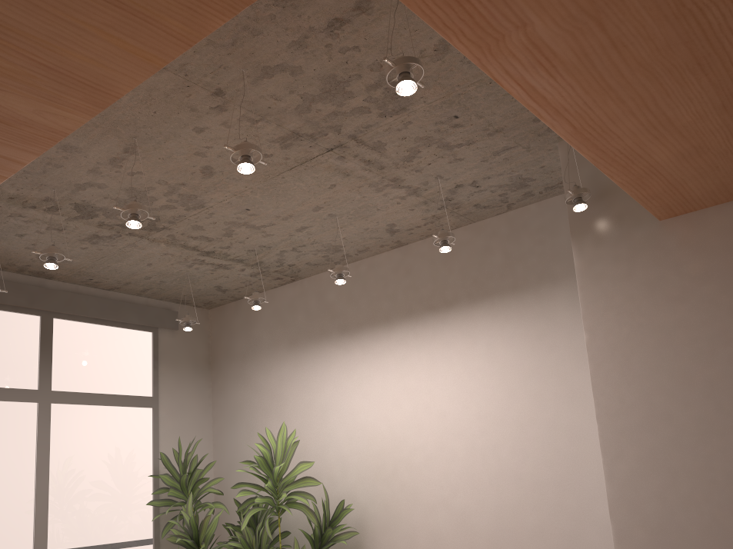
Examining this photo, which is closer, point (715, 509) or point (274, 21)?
point (274, 21)

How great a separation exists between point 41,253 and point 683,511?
357 cm

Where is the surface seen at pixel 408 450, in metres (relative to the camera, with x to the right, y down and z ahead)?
(0.31, 1.30, 4.94)

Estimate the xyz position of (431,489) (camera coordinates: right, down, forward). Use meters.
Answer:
(0.46, 1.54, 4.74)

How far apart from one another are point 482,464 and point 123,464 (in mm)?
3030

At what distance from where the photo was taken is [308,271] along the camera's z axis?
19.0ft

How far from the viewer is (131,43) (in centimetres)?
158

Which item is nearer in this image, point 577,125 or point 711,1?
point 711,1

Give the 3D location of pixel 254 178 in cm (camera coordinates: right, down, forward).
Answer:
(-65, -56, 403)

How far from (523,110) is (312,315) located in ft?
9.42

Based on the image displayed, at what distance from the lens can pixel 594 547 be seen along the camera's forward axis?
3958 mm

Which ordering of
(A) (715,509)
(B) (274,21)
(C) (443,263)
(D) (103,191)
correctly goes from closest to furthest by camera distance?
1. (B) (274,21)
2. (A) (715,509)
3. (D) (103,191)
4. (C) (443,263)

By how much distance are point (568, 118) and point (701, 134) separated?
58cm

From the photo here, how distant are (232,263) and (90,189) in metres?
1.58

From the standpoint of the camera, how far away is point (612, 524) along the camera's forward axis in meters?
3.25

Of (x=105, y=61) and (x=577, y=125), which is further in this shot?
(x=577, y=125)

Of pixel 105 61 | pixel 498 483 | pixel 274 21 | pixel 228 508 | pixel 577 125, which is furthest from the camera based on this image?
pixel 228 508

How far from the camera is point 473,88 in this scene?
330 centimetres

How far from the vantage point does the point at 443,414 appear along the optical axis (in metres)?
4.80

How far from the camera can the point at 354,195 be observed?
172 inches

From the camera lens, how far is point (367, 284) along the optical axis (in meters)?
5.49

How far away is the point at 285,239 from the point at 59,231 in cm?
152

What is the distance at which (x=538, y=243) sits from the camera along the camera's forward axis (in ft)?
15.1
